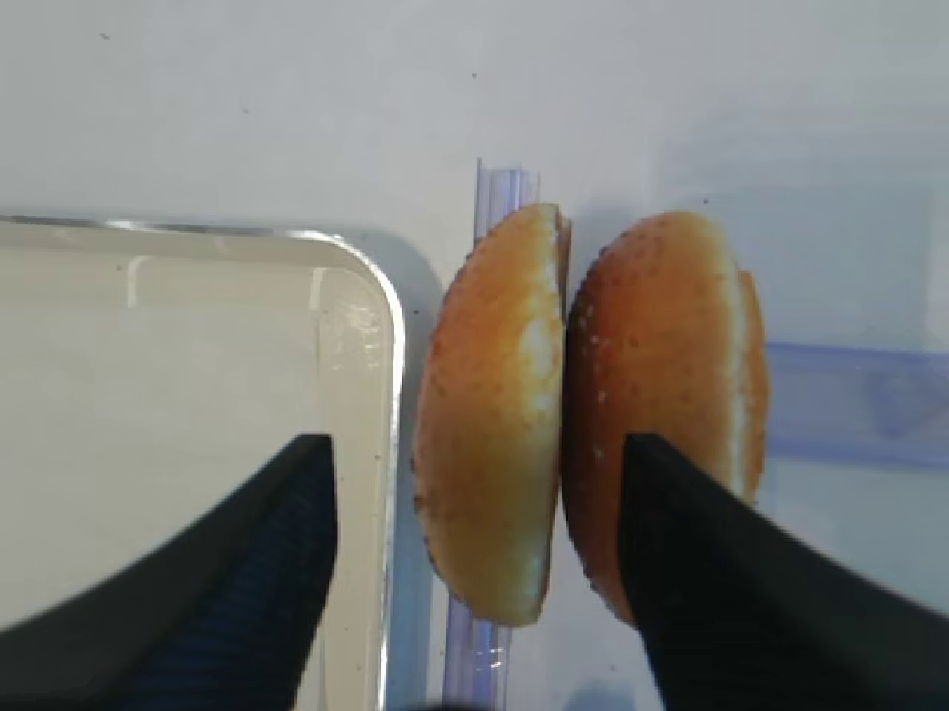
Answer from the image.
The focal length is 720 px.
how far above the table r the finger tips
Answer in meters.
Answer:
0.109 metres.
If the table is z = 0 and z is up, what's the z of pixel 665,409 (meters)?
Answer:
0.093 metres.
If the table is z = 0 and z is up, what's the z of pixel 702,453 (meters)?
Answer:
0.096 metres.
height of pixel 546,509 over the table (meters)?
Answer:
0.100 metres.
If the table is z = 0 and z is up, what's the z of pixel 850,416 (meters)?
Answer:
0.000 metres.
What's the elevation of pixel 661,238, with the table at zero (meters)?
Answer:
0.074 metres.
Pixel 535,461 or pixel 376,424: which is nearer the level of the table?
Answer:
Pixel 376,424.
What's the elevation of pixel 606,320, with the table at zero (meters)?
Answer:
0.078 metres.
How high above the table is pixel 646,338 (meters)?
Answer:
0.087 metres.
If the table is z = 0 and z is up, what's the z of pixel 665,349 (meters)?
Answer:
0.090 metres.
